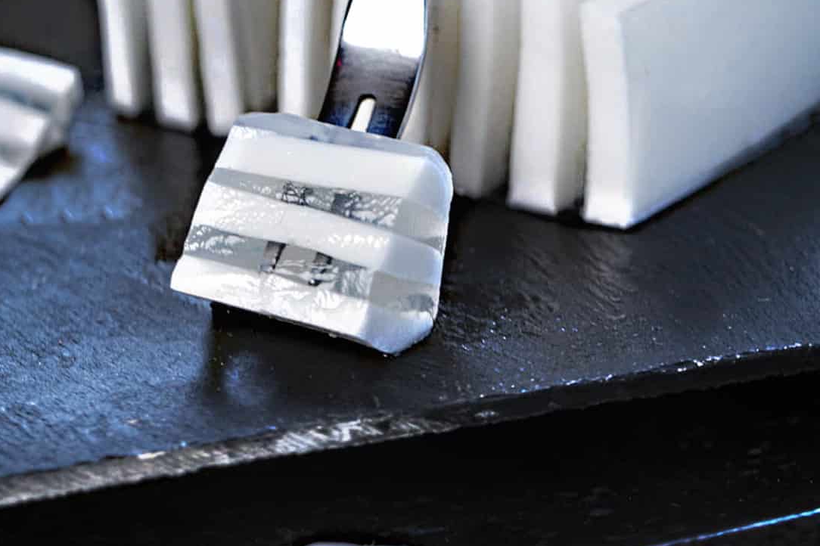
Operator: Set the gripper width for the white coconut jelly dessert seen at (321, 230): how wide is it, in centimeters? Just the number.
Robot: 3.4
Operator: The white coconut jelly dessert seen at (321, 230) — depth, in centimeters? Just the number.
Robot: 36.1
